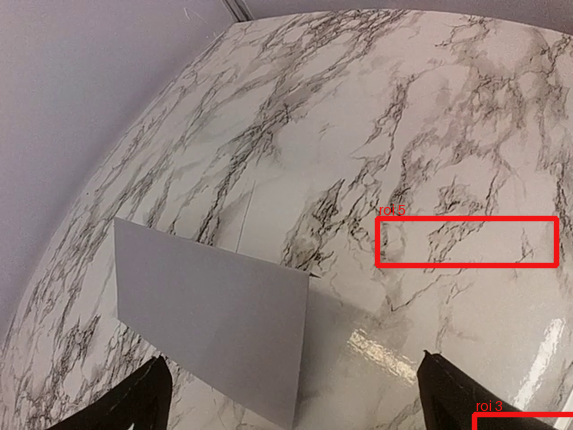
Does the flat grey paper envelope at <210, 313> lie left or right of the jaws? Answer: Left
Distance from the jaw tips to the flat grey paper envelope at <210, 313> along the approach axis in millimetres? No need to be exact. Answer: 81 mm
